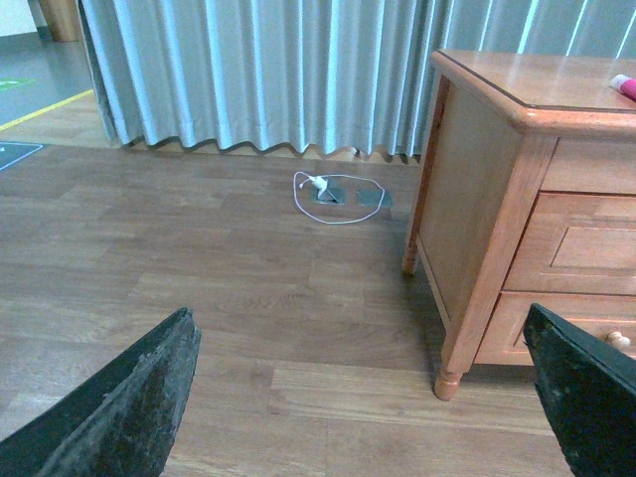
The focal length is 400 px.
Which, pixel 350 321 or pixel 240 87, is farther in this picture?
pixel 240 87

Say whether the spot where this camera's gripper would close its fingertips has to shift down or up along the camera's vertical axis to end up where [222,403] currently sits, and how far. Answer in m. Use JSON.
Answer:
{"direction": "down", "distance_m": 0.259}

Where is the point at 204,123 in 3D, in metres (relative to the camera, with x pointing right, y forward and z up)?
(-0.465, 1.615, 0.493)

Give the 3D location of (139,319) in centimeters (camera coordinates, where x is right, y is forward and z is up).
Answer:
(-38.7, 85.6, -16.3)

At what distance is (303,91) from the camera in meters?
1.522

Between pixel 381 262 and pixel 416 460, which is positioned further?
pixel 381 262

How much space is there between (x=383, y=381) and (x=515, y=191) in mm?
440

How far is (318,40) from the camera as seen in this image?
55.89 inches

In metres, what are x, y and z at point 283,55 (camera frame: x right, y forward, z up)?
(-0.127, 1.466, 0.703)

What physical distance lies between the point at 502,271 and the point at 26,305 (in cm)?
96.7

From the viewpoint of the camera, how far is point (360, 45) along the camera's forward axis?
4.712 ft

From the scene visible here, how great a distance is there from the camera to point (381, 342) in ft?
2.701

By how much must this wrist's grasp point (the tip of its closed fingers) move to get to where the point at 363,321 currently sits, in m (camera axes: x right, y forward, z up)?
(0.089, 0.772, -0.151)

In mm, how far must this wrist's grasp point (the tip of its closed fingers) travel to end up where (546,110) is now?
394

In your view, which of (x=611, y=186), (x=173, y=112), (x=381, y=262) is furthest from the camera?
(x=173, y=112)

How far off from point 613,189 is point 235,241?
0.879 m

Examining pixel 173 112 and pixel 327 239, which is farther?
pixel 173 112

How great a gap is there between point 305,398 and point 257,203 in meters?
0.756

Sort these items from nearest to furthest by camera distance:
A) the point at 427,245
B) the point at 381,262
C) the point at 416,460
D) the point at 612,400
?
the point at 612,400 < the point at 416,460 < the point at 427,245 < the point at 381,262

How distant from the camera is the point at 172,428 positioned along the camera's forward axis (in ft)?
0.284

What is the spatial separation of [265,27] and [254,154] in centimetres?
48.6

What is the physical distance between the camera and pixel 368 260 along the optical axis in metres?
1.066

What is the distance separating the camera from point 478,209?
53.6 cm

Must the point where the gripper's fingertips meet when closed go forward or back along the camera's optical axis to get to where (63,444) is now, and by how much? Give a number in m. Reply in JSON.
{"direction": "back", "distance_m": 0.044}

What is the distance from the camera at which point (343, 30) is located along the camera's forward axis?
1407 millimetres

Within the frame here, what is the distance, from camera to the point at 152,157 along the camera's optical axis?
1603mm

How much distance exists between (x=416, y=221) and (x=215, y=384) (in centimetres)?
55.5
